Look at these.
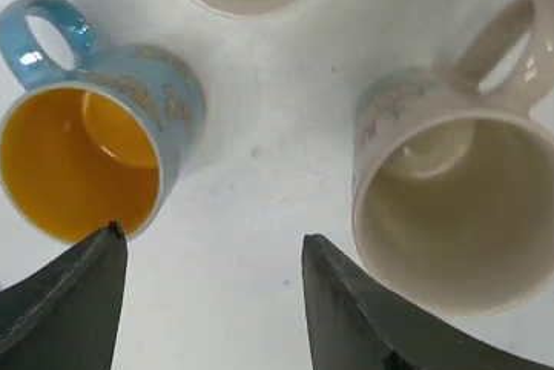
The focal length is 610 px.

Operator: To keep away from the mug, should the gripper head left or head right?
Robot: left
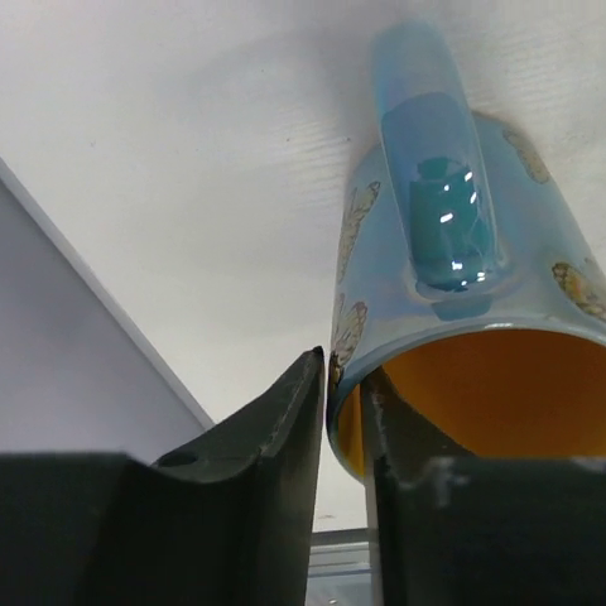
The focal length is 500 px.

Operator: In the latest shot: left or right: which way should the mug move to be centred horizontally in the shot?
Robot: left
